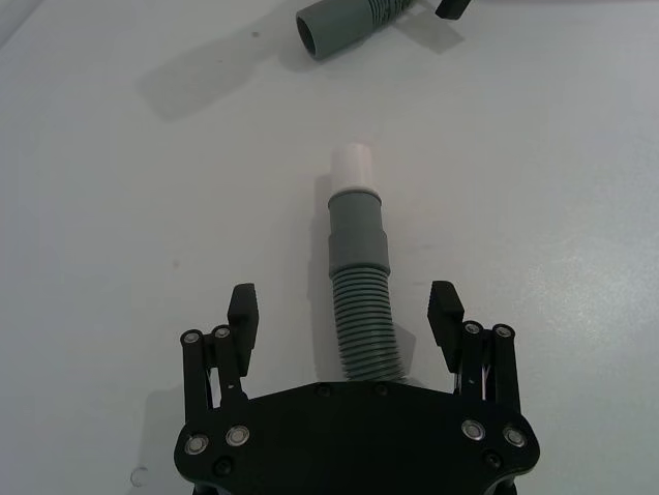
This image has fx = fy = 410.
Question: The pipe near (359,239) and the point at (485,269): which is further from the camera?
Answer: point at (485,269)

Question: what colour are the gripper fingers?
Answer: Black

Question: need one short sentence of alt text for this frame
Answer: A robot gripper is open around a flexible hose lying on a pale surface.

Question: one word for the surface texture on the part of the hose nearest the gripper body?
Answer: Ribbed

